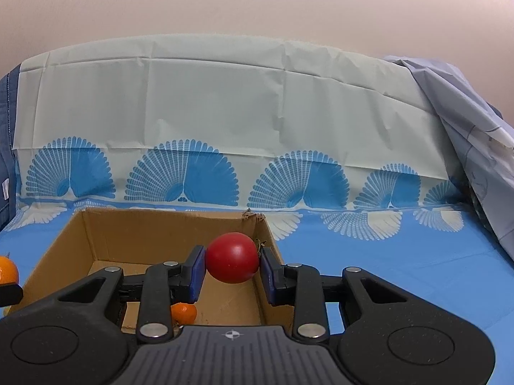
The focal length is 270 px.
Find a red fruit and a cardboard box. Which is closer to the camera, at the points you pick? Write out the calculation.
Red fruit: at (231, 257), depth ≈ 13.1 cm
Cardboard box: at (133, 240), depth ≈ 40.0 cm
Compare the depths: 13.1 < 40.0
Closer: red fruit
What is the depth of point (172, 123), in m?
0.598
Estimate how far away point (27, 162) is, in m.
0.554
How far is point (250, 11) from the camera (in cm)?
66.4
